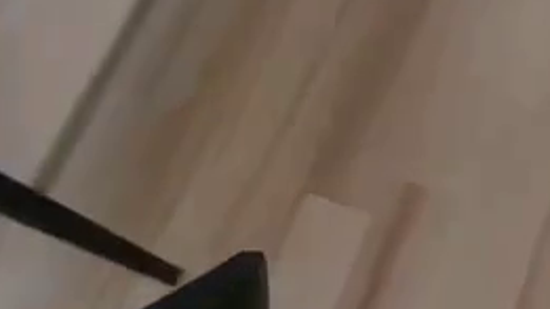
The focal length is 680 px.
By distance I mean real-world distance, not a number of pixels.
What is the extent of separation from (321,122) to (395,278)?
0.106 m

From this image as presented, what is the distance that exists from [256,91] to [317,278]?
0.126 meters

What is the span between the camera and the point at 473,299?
358mm

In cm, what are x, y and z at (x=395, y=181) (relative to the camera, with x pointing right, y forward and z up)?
(7.1, 39.2, -1.6)

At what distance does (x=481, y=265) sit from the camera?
0.363 metres

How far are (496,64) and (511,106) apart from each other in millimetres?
30

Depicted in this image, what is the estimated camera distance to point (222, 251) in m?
0.406

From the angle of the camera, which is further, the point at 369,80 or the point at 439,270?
the point at 369,80

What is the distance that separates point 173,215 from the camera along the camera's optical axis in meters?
0.422

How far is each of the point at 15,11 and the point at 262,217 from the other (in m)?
0.169

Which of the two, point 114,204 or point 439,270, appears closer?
point 439,270

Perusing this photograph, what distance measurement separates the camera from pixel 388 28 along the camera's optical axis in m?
0.429

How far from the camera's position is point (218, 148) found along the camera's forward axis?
430mm

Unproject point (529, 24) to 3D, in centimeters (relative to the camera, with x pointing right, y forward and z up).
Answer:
(15.8, 40.6, 8.2)

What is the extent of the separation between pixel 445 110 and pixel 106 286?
0.224 metres

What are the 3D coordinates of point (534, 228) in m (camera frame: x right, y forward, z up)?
(0.145, 0.362, -0.041)

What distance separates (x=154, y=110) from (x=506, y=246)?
23.4 centimetres

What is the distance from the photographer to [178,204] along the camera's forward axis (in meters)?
0.424

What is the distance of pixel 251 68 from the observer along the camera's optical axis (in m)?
0.444

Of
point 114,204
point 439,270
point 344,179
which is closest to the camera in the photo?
point 439,270

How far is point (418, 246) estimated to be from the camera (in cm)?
37.6

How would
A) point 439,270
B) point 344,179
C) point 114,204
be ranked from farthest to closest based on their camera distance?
point 114,204 → point 344,179 → point 439,270
